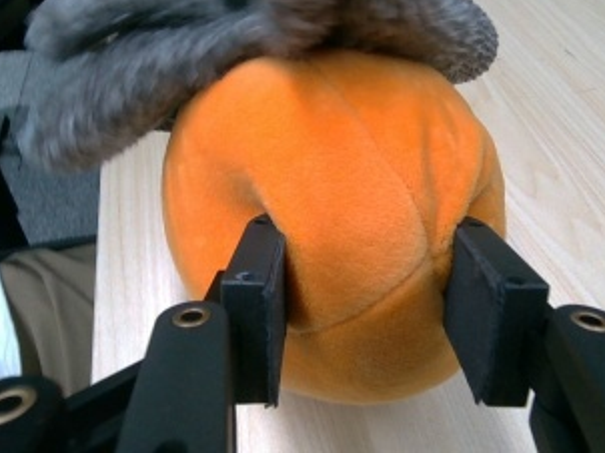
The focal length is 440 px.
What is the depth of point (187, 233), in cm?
10.6
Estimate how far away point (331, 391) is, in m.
0.096
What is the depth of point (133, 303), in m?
0.201
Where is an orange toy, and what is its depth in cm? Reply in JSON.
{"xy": [337, 141], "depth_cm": 9.0}
